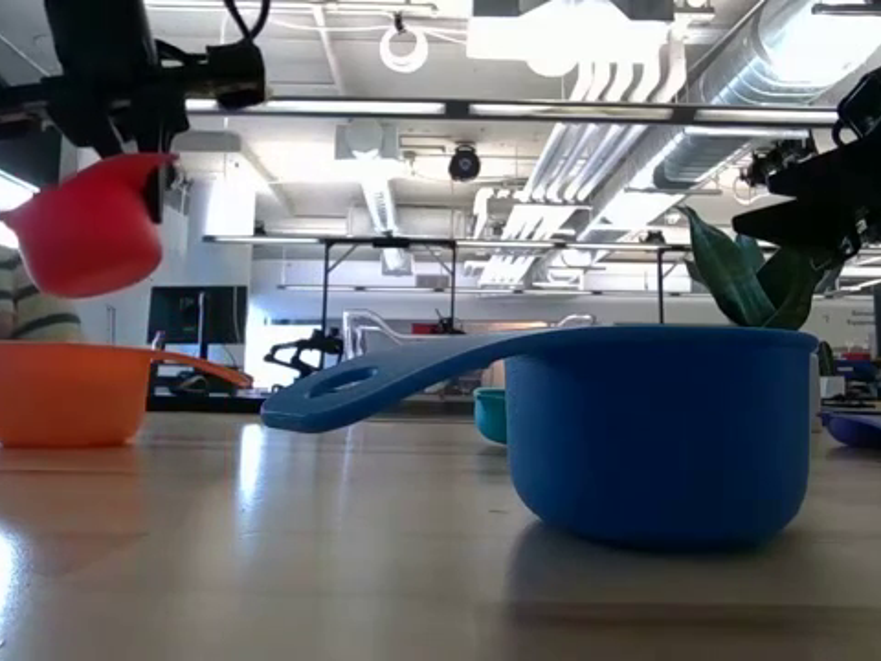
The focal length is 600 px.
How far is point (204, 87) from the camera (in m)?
0.388
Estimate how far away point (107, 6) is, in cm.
35.4
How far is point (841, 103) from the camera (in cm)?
42.7
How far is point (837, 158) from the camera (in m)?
0.359
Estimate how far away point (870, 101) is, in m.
0.403
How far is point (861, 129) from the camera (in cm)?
42.1
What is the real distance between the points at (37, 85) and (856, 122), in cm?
54.1
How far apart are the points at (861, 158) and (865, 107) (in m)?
0.082
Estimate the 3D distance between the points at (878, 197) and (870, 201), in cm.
0.5
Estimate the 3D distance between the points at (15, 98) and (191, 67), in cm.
10.4
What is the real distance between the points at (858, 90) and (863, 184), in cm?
10.5
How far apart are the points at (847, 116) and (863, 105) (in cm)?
1.8
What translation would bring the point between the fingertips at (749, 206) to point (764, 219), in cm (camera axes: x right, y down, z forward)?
2.5, 0.4, 2.7
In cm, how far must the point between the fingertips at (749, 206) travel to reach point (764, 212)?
3.9
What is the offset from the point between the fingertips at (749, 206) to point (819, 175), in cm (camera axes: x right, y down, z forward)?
2.0, -1.0, -4.2
